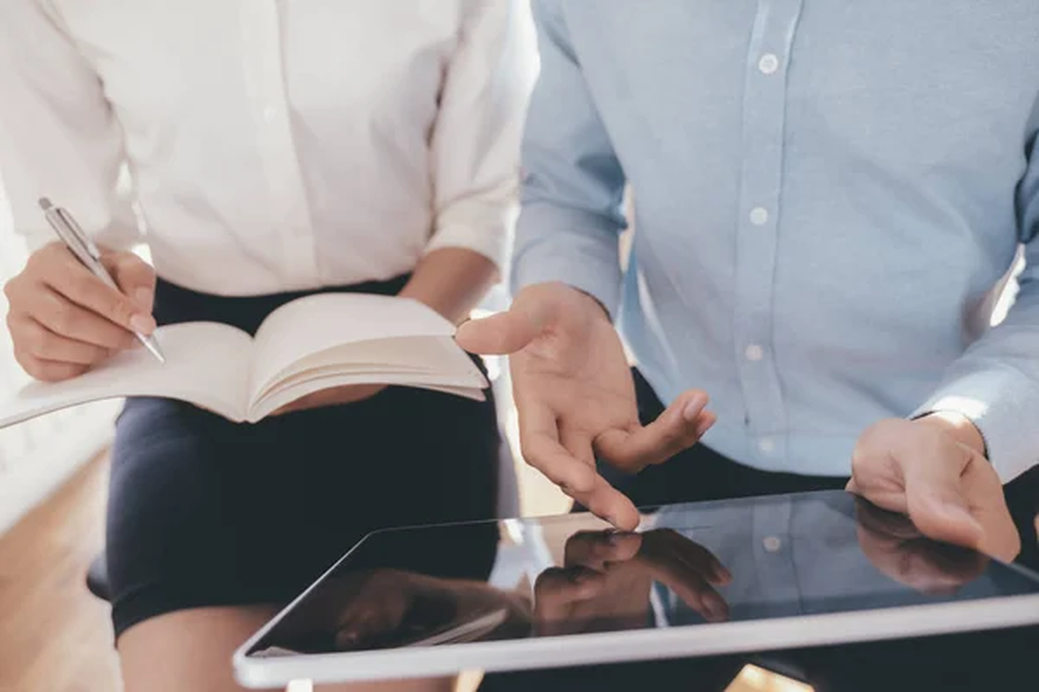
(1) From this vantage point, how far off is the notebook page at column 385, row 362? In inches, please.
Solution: About 30.8 in.
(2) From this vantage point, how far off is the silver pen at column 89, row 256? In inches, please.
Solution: About 32.6 in.
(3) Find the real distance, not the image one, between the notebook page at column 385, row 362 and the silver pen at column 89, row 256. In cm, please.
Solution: They're about 21.2 cm apart.
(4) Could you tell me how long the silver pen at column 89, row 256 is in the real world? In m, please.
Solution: 0.130 m.
